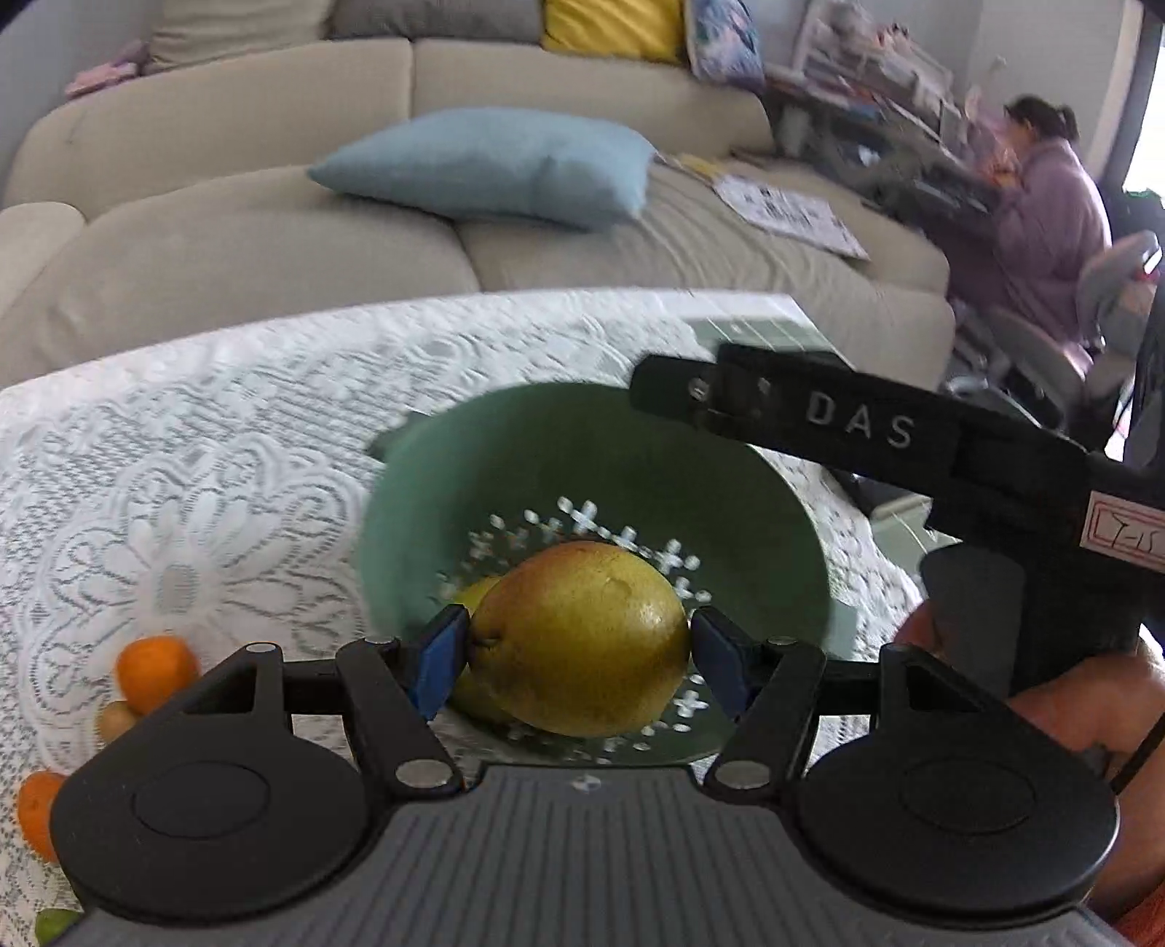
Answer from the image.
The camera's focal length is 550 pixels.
[request] If a list named the light blue cushion @ (459, 162) as the compact one and the pear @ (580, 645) as the bulky one, would the list contain an error?
[reply] Yes
[request] If an opening were sized for the light blue cushion @ (459, 162) but the pear needed to pass through, would it be too wide or too narrow?
[reply] Too wide
